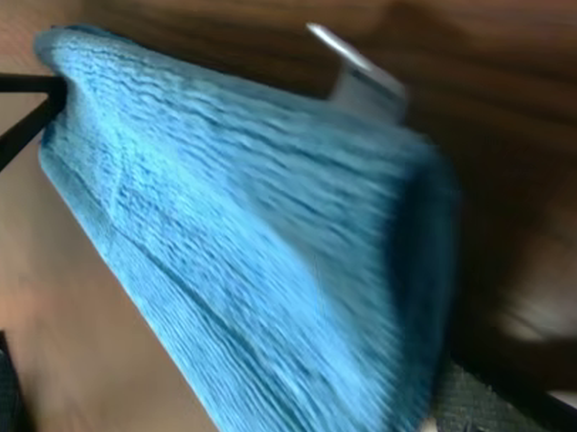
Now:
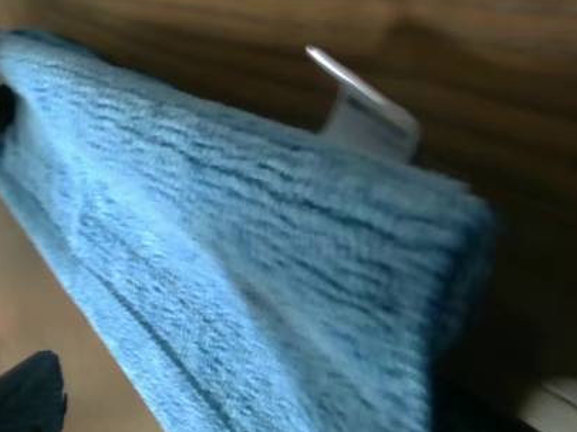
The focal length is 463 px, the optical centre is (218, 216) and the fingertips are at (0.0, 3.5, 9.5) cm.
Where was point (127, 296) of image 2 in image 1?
[159, 256]
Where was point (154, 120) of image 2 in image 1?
[184, 92]
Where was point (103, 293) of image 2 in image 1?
[137, 257]
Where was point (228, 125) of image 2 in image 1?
[243, 94]
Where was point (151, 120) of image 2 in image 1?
[182, 92]
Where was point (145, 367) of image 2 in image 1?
[172, 318]
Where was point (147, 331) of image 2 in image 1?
[177, 286]
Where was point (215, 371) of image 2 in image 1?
[240, 311]
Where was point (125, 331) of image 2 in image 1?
[155, 289]
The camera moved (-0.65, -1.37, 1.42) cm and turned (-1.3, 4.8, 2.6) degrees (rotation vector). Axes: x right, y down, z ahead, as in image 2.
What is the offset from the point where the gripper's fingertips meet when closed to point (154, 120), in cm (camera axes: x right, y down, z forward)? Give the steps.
Same point in image 1: (184, 92)
Lens distortion: small
Corrected for the turn = (184, 92) rotated by (1.3, -4.8, -2.6) degrees = (138, 82)
Parallax in y = 82 - 120 = -38 px
Pixels from centre = 82 - 216 = -134 px
Depth = (focal length * move down - pixels from centre * move ahead) / parallax = (463 * (-1.37) - (-134) * 1.42) / (-38) = (-634.31 - (-190.28)) / (-38) = -444.03 / (-38) = 11.7 cm
Right of the camera = (x - centre x) * depth / focal length = (154 - 218) * 11.7 / 463 = -1.6 cm
Down from the camera = (y - centre y) * depth / focal length = (120 - 216) * 11.7 / 463 = -2.4 cm
From the fingertips = (right, down, depth) - fingertips = (-1.6, -2.4, 11.7) - (0.0, 3.5, 9.5) = (-1.6, -5.9, 2.2) cm
If I closed now, would that point be between the fingertips? no
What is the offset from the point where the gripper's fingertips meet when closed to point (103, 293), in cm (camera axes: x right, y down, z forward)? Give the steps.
Same point in image 1: (137, 257)
Lens distortion: small
Corrected for the turn = (137, 257) rotated by (1.3, -4.8, -2.6) degrees = (98, 252)
Parallax in y = 252 - 293 = -41 px
Pixels from centre = 252 - 216 = 36 px
Depth = (focal length * move down - pixels from centre * move ahead) / parallax = (463 * (-1.37) - 36 * 1.42) / (-41) = (-634.31 - 51.12) / (-41) = -685.43 / (-41) = 16.7 cm
Right of the camera = (x - centre x) * depth / focal length = (103 - 218) * 16.7 / 463 = -4.1 cm
Down from the camera = (y - centre y) * depth / focal length = (293 - 216) * 16.7 / 463 = 2.8 cm
From the fingertips = (right, down, depth) - fingertips = (-4.1, 2.8, 16.7) - (0.0, 3.5, 9.5) = (-4.1, -0.7, 7.2) cm
If I closed now, would that point be between the fingertips? no
